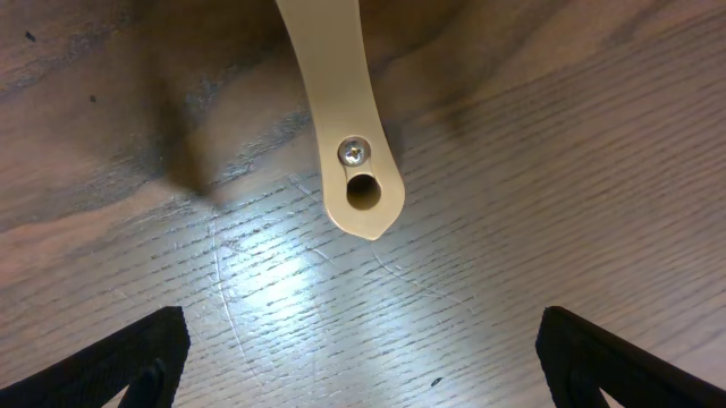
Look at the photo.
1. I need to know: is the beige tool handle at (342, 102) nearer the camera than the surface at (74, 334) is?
yes
